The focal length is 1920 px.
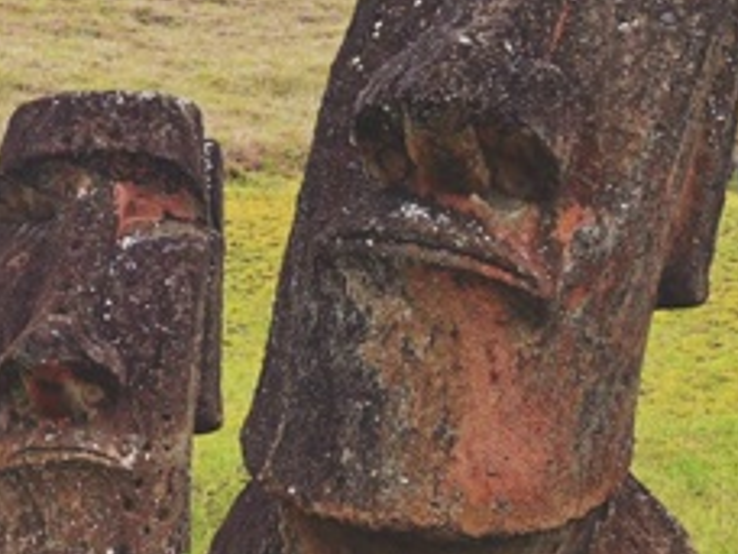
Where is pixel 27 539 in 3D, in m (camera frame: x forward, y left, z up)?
(11.68, 2.09, -1.61)

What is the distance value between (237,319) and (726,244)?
7401 millimetres

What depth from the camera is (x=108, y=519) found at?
38.5 ft

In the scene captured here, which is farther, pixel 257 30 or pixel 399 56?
pixel 257 30

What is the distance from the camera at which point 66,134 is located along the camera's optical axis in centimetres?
1238

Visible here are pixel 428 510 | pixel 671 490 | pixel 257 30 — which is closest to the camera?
pixel 428 510

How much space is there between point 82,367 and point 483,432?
497 cm

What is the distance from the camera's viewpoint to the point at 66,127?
12392 mm

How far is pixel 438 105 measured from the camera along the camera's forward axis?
6.99m

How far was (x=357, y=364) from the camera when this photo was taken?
7093 mm

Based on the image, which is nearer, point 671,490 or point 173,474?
point 173,474

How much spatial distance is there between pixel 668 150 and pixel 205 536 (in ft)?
23.5

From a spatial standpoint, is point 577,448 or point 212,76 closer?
point 577,448

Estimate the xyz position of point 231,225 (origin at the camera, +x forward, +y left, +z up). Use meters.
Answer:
(28.88, 2.07, 0.78)

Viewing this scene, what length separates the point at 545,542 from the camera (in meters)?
7.24

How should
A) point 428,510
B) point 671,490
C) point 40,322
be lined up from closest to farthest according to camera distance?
point 428,510 < point 40,322 < point 671,490

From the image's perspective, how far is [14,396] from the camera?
38.5 ft

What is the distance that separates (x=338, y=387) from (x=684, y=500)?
7.41 metres

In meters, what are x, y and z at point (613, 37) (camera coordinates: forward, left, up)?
(7.43, -0.92, 0.91)

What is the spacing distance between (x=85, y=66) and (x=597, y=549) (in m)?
38.5

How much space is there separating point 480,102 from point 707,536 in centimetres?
513

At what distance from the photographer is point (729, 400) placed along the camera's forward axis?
65.9 ft

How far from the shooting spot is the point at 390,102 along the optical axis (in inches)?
279
